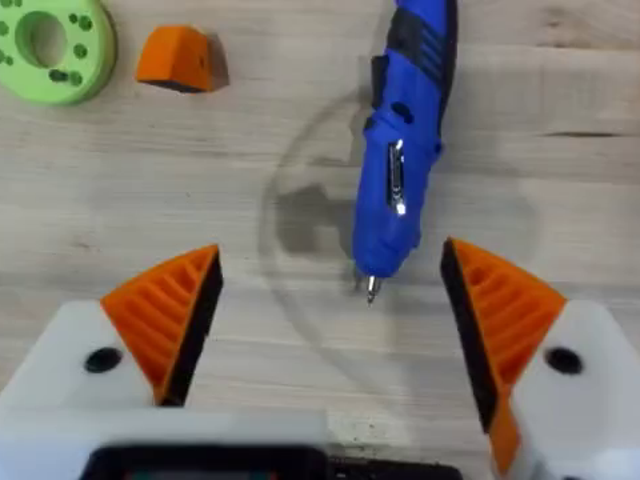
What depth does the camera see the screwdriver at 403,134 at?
Approx. 31.7 cm
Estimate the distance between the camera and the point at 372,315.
Approx. 38.8 cm
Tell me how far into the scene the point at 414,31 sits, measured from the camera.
Approx. 30.8 cm
